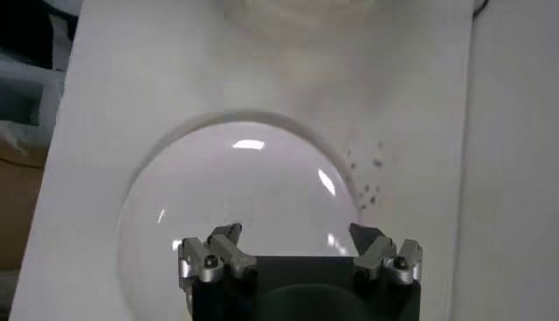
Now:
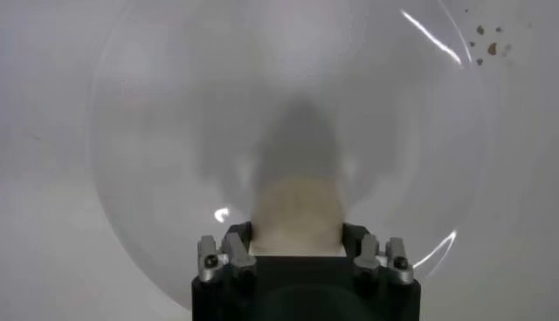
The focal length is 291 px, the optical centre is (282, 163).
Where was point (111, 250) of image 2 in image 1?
[107, 302]
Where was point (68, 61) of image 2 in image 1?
[107, 172]
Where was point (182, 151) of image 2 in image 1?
[171, 241]
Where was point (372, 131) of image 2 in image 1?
[293, 242]
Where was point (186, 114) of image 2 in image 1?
[178, 218]
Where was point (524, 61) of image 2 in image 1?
[390, 209]
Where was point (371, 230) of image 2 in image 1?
hidden
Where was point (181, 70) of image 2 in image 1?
[180, 190]
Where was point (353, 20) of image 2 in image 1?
[290, 175]
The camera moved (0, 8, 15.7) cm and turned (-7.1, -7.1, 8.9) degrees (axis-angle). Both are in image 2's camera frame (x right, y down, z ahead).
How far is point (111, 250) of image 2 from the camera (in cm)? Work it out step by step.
Match in image 1: (107, 302)
Lens distortion: small
Without the rotation = (107, 302) rotated by (7.1, 7.1, -8.9) degrees = (178, 273)
Shift in x = 178 − 111 = 67 px
Pixels from centre = 178 − 282 = -104 px
Depth = (focal length × move right − pixels from centre × move ahead) / shift = (291 × 0 − (-104) × 15.7) / 67 = (0 − (-1632.8)) / 67 = 1632.8 / 67 = 24.4 cm
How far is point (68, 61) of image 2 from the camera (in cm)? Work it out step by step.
Match in image 1: (107, 172)
Lens distortion: small
Without the rotation = (107, 172) rotated by (7.1, 7.1, -8.9) degrees = (154, 159)
Shift in y = 159 − 61 = 98 px
Pixels from centre = 159 − 163 = -4 px
Depth = (focal length × move down − pixels from centre × move ahead) / shift = (291 × 8 − (-4) × 15.7) / 98 = (2328 − (-62.8)) / 98 = 2390.8 / 98 = 24.4 cm
